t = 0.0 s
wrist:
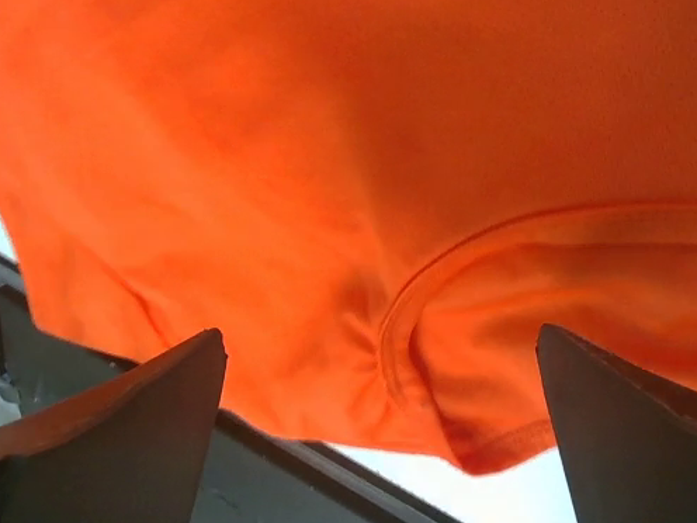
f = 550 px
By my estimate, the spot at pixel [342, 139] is 17.2 centimetres from the camera.
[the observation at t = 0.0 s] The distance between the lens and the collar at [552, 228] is 15.1 centimetres.
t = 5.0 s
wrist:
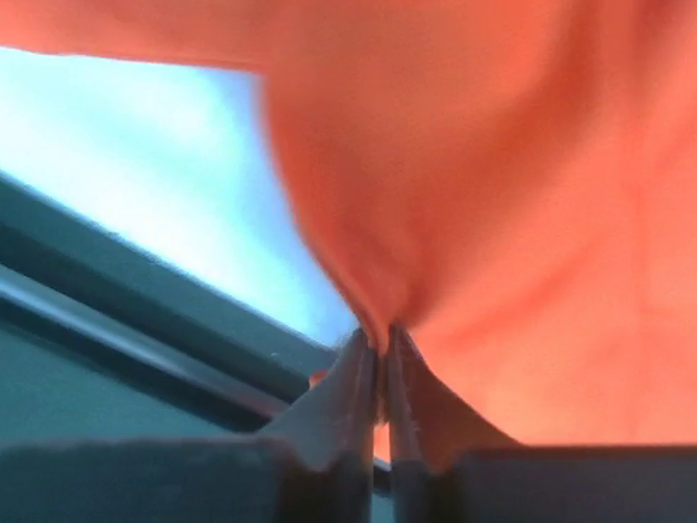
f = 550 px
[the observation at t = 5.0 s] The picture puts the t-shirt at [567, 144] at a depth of 12.4 centimetres.
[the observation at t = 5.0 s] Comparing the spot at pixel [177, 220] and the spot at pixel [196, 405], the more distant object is the spot at pixel [196, 405].
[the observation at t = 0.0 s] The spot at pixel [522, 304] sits 17.5 centimetres from the camera.
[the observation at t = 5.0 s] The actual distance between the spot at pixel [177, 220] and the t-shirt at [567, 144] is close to 9.3 centimetres.
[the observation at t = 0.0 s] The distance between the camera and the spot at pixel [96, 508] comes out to 8.6 centimetres.
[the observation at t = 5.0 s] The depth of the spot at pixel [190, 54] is 11.3 centimetres.
